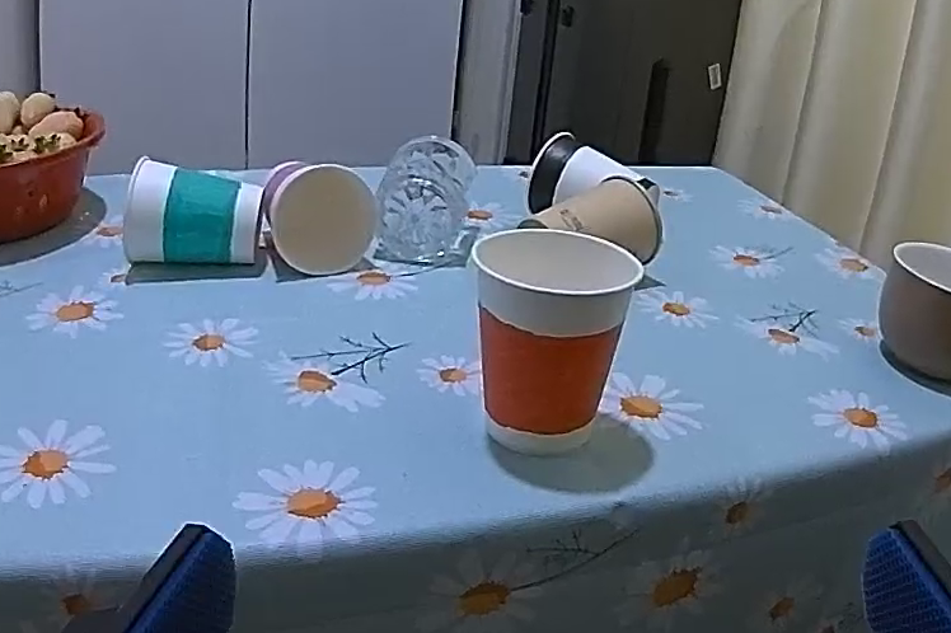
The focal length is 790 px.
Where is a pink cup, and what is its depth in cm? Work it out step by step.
Position in the image: (323, 217)
Edges: (320, 164), (320, 276)
Size in pixels = 276 - 164 = 112 px
True size ≈ 7.6 cm
Depth = focal length · true size / size in pixels = 790 · 7.6 / 112 = 53.6 cm
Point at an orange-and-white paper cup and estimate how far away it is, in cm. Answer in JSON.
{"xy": [554, 342], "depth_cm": 33.9}
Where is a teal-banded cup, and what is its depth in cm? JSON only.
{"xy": [183, 211], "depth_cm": 47.4}
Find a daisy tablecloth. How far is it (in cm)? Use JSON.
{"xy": [145, 406], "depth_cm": 35.9}
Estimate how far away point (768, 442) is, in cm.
40.5
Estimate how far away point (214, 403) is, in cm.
37.2
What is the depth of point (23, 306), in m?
0.424
